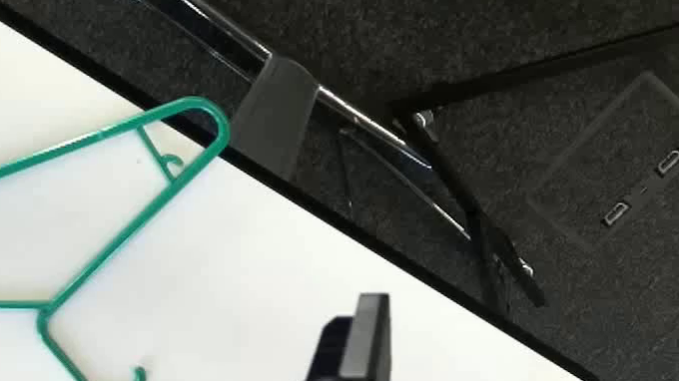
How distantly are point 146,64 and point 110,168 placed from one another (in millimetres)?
790

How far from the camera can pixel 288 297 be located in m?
0.59

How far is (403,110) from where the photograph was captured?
118.7 cm

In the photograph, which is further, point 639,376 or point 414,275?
point 639,376

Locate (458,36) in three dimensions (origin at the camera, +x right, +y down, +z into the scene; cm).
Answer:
(21.6, -27.5, 122.3)

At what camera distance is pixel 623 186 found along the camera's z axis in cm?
131.5

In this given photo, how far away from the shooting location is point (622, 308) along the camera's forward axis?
1.44 m

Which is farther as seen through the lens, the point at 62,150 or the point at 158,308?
the point at 158,308

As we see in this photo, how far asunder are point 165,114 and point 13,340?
0.26 m

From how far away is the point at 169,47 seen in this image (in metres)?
1.28

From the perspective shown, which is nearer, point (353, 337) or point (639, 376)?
point (353, 337)

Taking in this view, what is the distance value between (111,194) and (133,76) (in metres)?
0.79

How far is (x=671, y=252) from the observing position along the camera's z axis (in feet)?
4.49

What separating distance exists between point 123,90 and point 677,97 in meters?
1.07

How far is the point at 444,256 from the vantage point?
1.41m

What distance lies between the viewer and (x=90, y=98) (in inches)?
20.73

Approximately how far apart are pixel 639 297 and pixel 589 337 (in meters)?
0.14

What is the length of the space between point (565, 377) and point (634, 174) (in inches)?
32.07

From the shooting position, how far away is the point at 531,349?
602 mm

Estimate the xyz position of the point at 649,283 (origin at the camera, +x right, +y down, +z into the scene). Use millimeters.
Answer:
(675, 202, 1404)

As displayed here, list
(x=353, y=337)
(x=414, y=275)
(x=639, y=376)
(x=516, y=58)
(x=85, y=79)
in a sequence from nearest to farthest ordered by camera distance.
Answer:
(x=353, y=337)
(x=85, y=79)
(x=414, y=275)
(x=516, y=58)
(x=639, y=376)

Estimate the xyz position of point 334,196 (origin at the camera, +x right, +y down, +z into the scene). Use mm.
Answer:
(-7, 14, 1374)

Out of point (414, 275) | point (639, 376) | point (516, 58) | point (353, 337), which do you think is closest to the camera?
point (353, 337)
